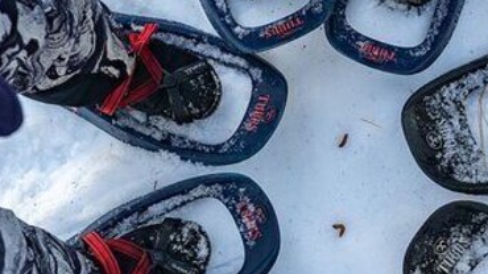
Question: How far off is the black snowshoe frame at (462, 144) from whoever took this picture in feet? A rough figure will do. Reply in plain English.
Answer: Estimated at 4 ft.

Question: What's the distance from my viewpoint to the winter boot at (147, 83) in feet? A rough figure will do. Reply in plain English.
Answer: It's about 4 ft away.

Question: Does the winter boot at (147, 83) measure less than 0.93 ft from side to side? Write 1 for yes and 0 for no.
Answer: 1

